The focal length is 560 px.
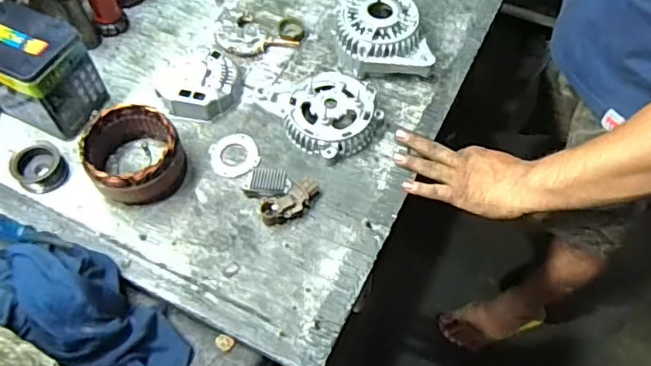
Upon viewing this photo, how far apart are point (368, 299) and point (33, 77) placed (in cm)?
101.5

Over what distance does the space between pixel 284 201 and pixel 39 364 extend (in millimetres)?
343

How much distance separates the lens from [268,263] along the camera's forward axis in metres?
0.66

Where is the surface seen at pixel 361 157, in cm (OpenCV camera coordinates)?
(4.7, -3.3, 73.4)

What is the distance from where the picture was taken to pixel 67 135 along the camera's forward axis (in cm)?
73.9

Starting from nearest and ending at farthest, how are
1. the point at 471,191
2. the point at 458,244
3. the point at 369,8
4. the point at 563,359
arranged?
the point at 471,191
the point at 369,8
the point at 563,359
the point at 458,244

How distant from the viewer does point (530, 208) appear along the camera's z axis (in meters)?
0.64

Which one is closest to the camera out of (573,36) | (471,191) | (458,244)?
(471,191)

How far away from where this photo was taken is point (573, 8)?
0.86 meters

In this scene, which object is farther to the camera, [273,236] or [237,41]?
[237,41]

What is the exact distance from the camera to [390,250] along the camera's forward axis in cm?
146.9

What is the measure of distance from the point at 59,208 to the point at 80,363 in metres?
0.21

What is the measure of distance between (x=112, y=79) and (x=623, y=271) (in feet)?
4.63

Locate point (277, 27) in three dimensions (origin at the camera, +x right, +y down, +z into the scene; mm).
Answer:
(-73, -233, 841)

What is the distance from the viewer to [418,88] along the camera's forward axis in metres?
0.79

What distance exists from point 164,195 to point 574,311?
124.1 cm

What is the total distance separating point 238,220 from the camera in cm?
68.7

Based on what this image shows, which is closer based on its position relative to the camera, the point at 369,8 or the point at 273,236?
the point at 273,236

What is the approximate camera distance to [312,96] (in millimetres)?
737

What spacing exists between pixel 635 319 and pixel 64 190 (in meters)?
1.46

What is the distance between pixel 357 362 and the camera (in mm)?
1405

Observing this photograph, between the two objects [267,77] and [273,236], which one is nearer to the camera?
[273,236]

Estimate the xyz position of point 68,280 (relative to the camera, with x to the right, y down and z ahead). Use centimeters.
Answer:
(-26.7, 10.1, 58.2)
